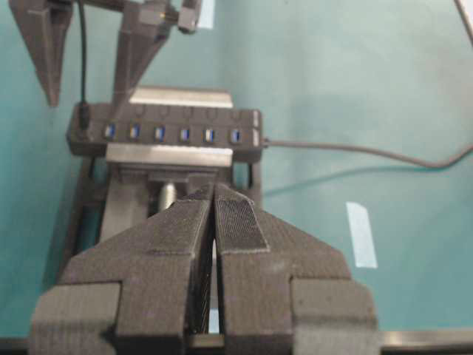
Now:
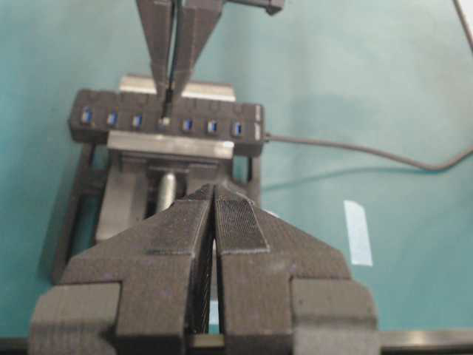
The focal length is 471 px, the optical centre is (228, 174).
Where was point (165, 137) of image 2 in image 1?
[163, 148]
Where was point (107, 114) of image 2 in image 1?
[105, 126]
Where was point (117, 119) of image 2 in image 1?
[114, 131]
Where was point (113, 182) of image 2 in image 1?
[113, 194]
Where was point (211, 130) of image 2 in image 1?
[209, 138]
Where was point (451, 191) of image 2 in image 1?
[453, 189]
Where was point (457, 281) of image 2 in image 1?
[462, 280]
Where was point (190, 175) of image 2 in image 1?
[190, 185]
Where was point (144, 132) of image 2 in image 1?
[142, 143]
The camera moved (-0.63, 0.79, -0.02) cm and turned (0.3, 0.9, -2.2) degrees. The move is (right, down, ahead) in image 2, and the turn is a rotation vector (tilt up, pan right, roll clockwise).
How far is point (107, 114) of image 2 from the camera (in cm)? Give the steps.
Same point in image 1: (105, 126)
Lens distortion: small
Without the rotation = (105, 126) rotated by (-0.3, -0.9, 2.2) degrees = (99, 123)
Shift in y = 123 - 114 = 9 px, too small to triangulate
Depth by eye: about 37.7 cm
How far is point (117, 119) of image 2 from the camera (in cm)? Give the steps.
Same point in image 1: (114, 131)
Lens distortion: small
Without the rotation = (114, 131) rotated by (-0.3, -0.9, 2.2) degrees = (108, 129)
Shift in y = 129 - 119 = 10 px
Pixels from centre = 129 - 174 = -45 px
Depth = (focal length * move down - pixels from centre * move ahead) / shift = (471 * 0.79 - (-45) * (-0.02)) / 10 = (372.09 - 0.9) / 10 = 371.19 / 10 = 37.1 cm
